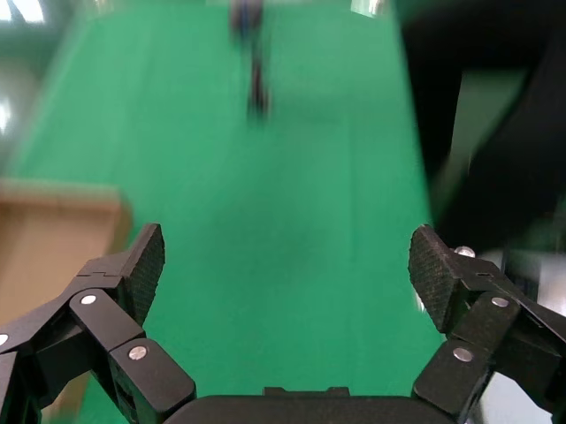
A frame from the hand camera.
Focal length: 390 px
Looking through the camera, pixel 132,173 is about 536 millimetres away.
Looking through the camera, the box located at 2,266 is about 461 millimetres away.
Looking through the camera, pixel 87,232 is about 487 millimetres away.
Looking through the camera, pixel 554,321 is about 104 millimetres away.
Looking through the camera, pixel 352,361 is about 441 millimetres away.
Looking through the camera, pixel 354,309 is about 470 millimetres away.
